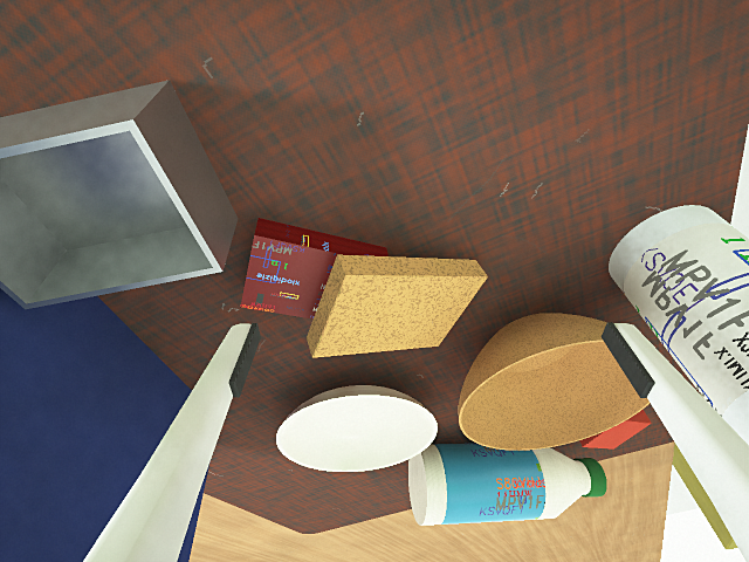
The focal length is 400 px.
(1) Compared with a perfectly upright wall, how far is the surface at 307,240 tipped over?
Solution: 1 degree
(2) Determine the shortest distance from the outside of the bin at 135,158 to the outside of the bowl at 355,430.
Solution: 12 centimetres
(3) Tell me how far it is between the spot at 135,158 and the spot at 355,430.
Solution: 23 centimetres
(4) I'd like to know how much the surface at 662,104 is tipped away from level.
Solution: 0 degrees
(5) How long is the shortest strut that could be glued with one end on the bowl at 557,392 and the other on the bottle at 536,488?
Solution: 6 centimetres
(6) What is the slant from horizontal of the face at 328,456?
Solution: 50 degrees
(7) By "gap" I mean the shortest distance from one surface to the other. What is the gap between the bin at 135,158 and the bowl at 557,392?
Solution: 13 centimetres
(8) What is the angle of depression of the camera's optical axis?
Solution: 47 degrees
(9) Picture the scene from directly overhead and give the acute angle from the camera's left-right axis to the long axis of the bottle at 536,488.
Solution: 8 degrees
